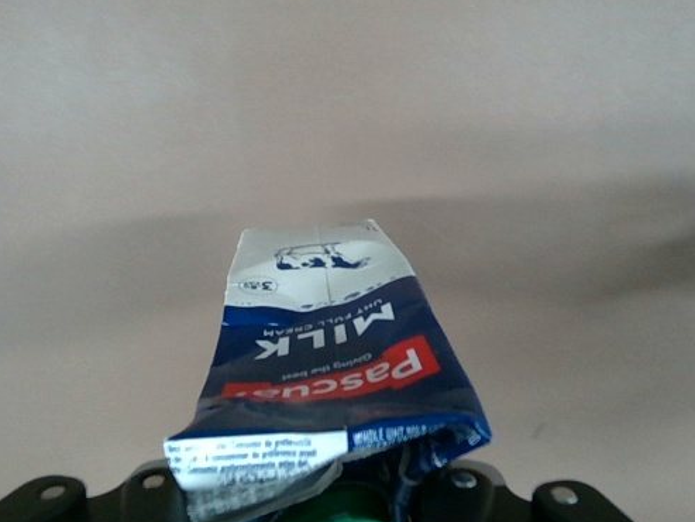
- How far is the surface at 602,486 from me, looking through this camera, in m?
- roughly 0.594 metres
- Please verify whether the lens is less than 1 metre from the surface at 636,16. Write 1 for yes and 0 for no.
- 1
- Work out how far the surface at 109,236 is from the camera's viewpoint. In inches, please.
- roughly 18.3 inches
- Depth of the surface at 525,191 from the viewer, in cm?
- roughly 49.1 centimetres
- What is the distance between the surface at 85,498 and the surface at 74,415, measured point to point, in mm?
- roughly 445 millimetres
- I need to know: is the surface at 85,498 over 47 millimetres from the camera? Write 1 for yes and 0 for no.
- 1
